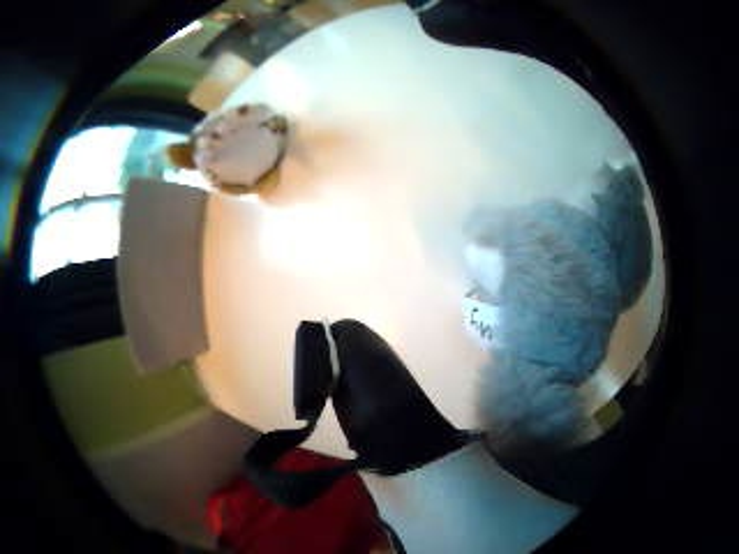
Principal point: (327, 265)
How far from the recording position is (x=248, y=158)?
127 mm

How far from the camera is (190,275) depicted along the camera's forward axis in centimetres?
28.0

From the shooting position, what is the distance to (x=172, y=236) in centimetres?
24.3

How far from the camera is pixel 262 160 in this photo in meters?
0.136

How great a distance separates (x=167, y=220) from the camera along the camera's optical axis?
9.12 inches

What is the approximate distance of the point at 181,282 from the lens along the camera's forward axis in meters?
0.266

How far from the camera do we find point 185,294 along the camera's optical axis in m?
0.275

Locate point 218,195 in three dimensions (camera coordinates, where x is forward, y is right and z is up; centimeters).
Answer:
(25.2, -17.9, 11.5)

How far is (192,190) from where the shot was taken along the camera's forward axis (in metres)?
0.256

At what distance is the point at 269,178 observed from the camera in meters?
0.165
